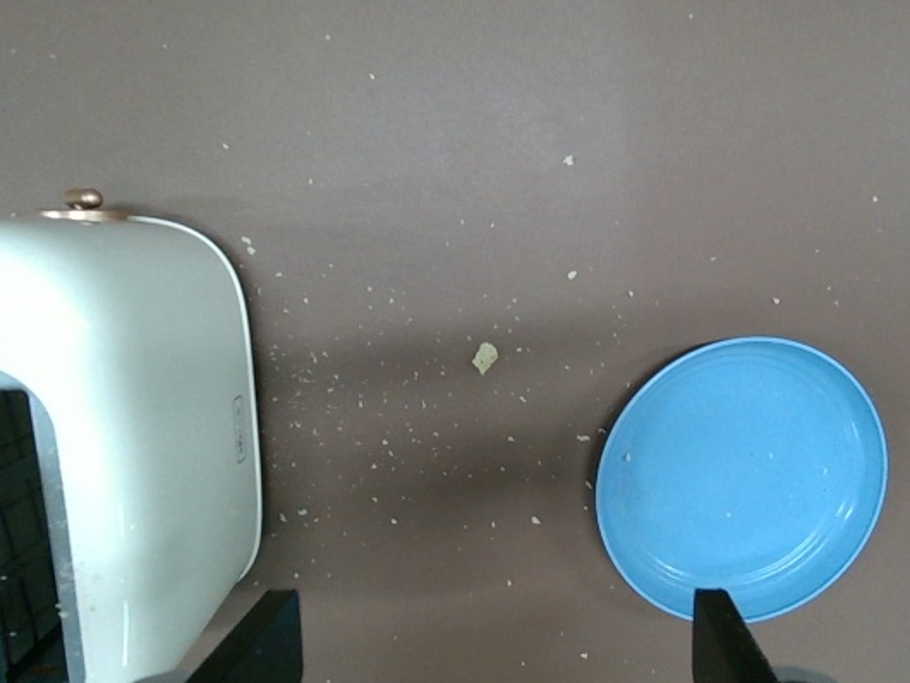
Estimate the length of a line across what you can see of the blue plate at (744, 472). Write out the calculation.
Actual size ≈ 19.6 cm
Edges: (598, 479), (885, 479)
Apparent size = 885 - 598 = 287 px
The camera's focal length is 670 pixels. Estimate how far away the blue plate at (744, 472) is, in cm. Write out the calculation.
Distance = focal length × actual size / apparent size = 670 × 19.6 / 287 = 45.8 cm
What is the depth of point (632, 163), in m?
0.409
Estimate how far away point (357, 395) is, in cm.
41.6
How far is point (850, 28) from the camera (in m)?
0.409
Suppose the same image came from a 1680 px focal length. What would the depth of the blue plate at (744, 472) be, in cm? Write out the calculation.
Distance = focal length × actual size / apparent size = 1680 × 19.6 / 287 = 114.7 cm
